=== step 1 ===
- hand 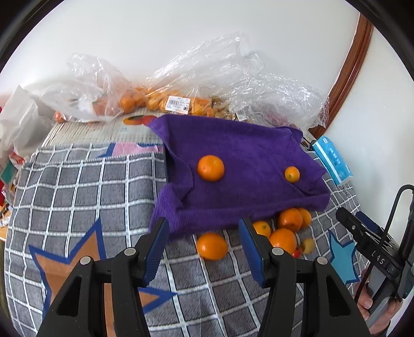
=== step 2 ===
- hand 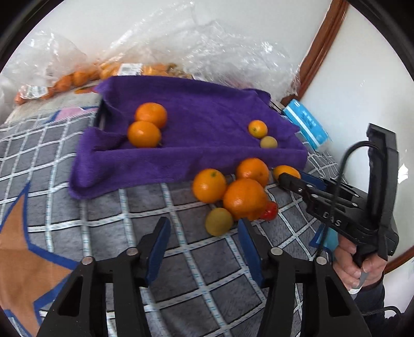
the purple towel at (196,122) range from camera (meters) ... 0.234
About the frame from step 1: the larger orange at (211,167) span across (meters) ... 0.041
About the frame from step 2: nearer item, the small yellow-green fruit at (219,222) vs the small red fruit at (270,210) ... small yellow-green fruit
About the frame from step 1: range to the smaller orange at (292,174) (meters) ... 0.280
